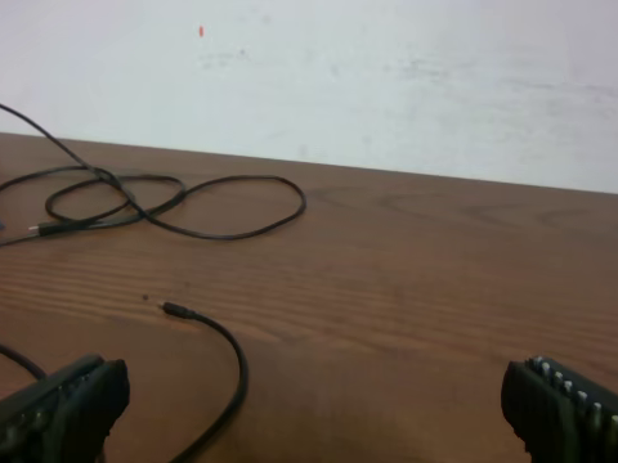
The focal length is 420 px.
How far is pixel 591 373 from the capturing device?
310 millimetres

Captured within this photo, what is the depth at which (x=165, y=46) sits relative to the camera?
56.1 centimetres

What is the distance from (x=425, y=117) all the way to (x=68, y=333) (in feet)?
1.586

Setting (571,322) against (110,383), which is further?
(571,322)

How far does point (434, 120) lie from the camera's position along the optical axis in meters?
0.568

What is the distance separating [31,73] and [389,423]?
659mm

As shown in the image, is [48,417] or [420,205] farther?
[420,205]

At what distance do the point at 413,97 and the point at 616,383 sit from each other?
398mm

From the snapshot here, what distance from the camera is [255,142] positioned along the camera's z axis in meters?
0.613

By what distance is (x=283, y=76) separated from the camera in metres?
0.562

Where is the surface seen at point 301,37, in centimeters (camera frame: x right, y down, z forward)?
(-0.9, -24.9, 53.6)

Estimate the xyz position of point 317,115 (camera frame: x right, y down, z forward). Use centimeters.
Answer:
(1.2, -16.2, 58.3)

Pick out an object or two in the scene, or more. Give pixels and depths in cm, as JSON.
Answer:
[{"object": "white wall", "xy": [420, 77], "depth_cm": 54.4}]

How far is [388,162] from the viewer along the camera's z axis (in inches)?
23.88

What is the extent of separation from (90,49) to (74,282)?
1.222 ft

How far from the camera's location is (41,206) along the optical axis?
47.1 cm

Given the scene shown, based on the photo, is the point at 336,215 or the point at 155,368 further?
the point at 336,215

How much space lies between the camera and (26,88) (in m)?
0.612
